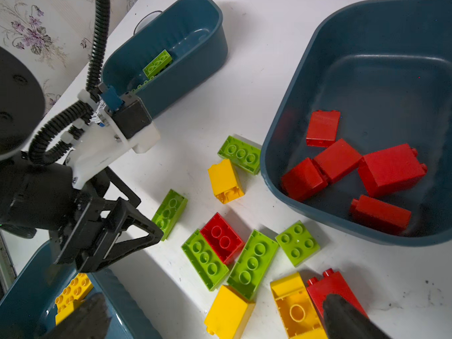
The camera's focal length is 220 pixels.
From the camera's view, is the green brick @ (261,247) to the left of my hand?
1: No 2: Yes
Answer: 1
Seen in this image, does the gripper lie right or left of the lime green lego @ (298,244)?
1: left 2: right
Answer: 1
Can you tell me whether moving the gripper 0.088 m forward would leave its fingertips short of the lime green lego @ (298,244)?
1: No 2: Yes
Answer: 2
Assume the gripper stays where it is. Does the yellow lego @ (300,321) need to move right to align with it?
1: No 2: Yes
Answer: 1
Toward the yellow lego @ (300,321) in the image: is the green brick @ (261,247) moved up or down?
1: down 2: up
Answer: 1
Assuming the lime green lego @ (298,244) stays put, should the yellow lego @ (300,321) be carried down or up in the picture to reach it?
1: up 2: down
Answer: 1
